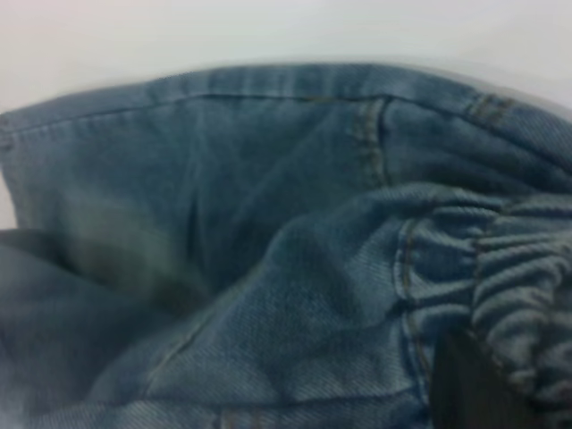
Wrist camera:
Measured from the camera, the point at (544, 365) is 11 cm away.
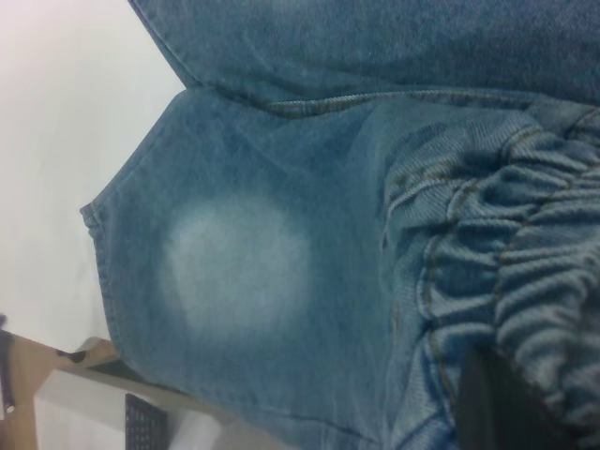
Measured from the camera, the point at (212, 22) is 41 cm away.
